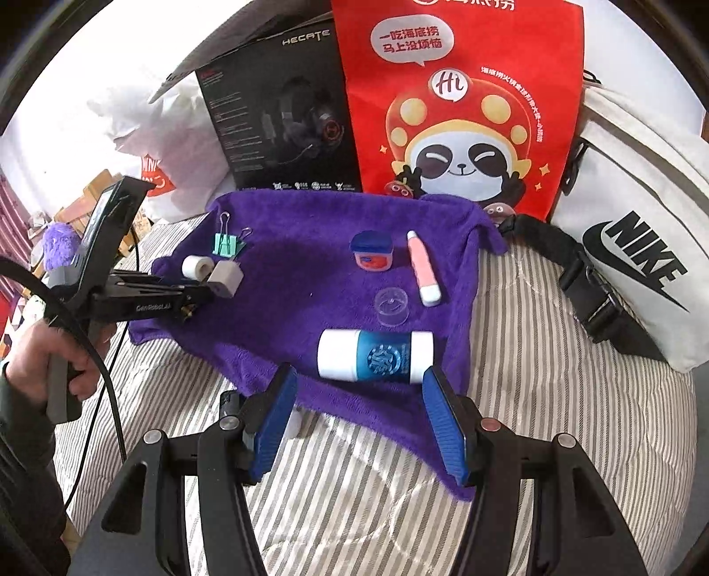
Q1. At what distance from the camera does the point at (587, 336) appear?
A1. 18.8 cm.

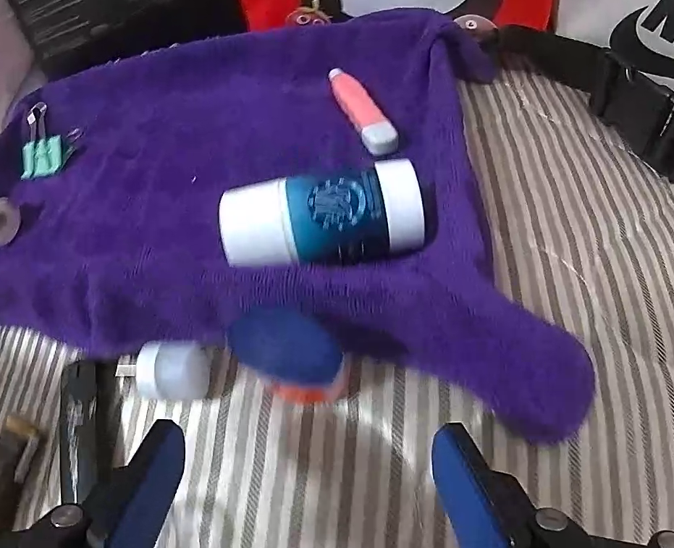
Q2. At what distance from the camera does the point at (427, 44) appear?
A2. 23.5 cm.

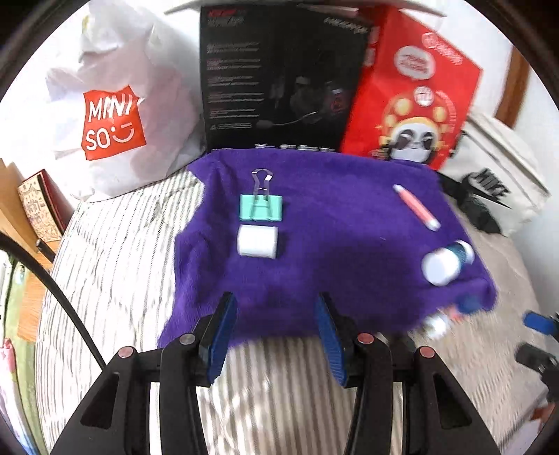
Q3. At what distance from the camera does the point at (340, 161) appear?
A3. 26.7 cm.

